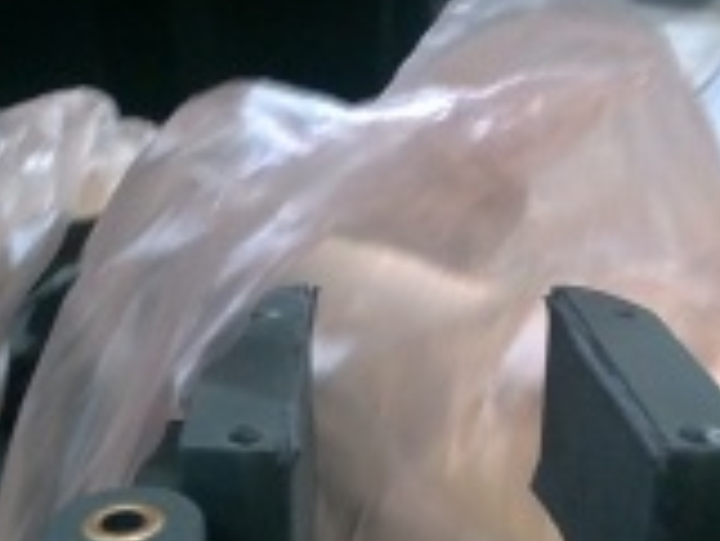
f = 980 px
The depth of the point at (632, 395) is 0.08 meters.
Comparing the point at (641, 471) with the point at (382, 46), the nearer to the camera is the point at (641, 471).
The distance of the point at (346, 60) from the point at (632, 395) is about 1.45 meters.
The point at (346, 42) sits 1.49 meters from the camera.
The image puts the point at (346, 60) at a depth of 1.50 meters.
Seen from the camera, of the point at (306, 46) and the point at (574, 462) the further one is the point at (306, 46).
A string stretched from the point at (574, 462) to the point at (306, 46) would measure 1.47 meters.
